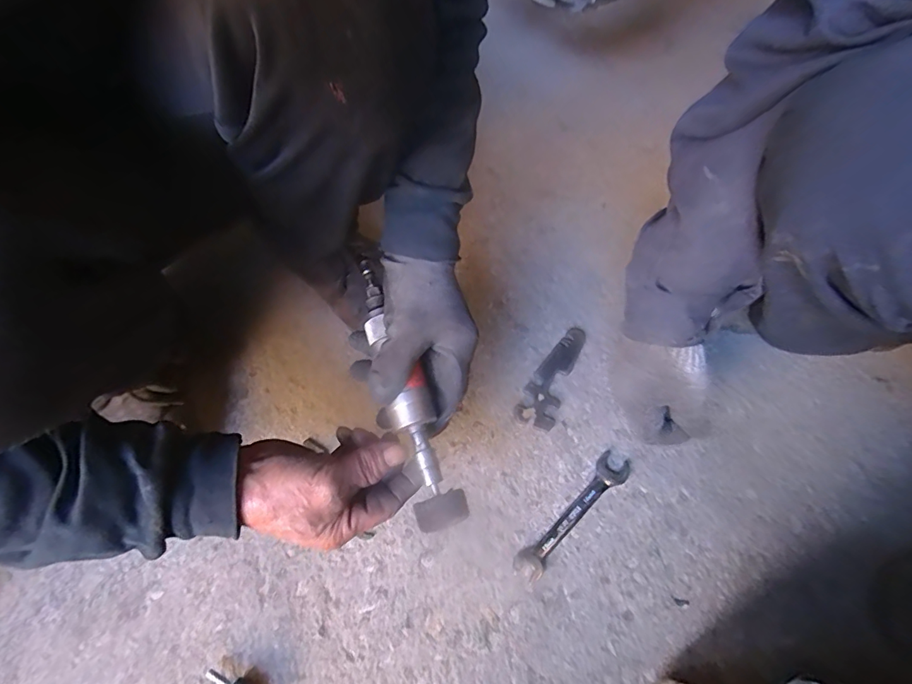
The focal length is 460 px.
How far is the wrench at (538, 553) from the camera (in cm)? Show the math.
Edge pixels: (624, 454), (522, 575)
Real size across the line of sight ≈ 16.6 cm
Apparent size = √((624 − 522)² + (575 − 454)²) = 158 px
Distance = focal length × real size ÷ apparent size = 460 × 16.6 ÷ 158 = 48.3 cm
